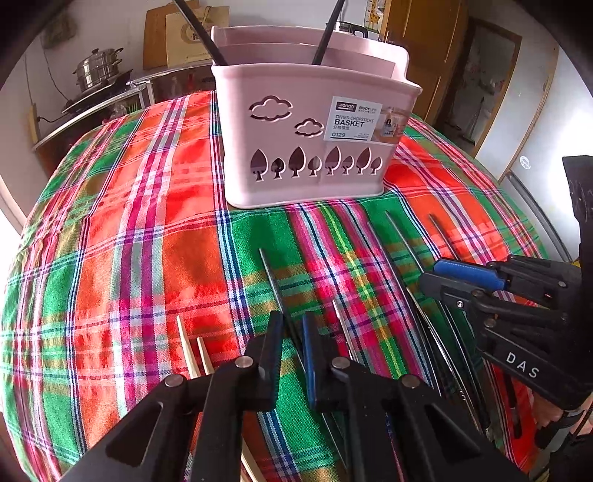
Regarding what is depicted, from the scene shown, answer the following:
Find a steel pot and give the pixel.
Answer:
(98,70)

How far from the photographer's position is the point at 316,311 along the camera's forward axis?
0.432 feet

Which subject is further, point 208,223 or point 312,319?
point 208,223

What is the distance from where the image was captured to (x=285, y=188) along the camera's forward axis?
17.2 cm

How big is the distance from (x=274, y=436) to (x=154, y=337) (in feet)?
0.29

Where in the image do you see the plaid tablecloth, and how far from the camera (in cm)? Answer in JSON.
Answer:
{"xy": [129, 230], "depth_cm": 14.7}

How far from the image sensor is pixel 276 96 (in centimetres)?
10.8

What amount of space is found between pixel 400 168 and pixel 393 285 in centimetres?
15.3

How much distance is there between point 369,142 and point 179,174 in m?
0.17

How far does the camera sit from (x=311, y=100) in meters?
0.11

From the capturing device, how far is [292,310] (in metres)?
0.13

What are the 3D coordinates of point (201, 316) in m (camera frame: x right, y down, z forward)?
(-0.055, 0.033, 0.123)

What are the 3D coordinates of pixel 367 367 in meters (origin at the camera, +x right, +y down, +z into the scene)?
(0.042, 0.061, 0.115)

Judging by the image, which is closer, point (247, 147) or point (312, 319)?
point (312, 319)

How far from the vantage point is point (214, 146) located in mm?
218

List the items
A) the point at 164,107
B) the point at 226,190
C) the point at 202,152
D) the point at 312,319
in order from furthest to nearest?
the point at 164,107, the point at 202,152, the point at 226,190, the point at 312,319

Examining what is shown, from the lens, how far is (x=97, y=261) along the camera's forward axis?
0.425 feet

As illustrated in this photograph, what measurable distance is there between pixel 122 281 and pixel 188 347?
71mm

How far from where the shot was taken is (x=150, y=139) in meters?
0.24
